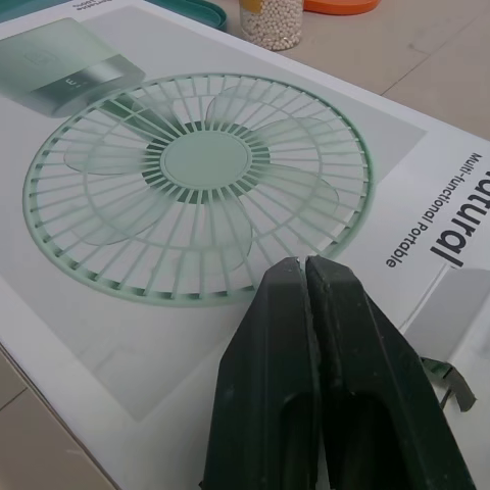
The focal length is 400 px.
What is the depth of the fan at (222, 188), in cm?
12.2
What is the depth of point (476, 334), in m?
0.09
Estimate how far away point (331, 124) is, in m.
0.15
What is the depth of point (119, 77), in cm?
16.2
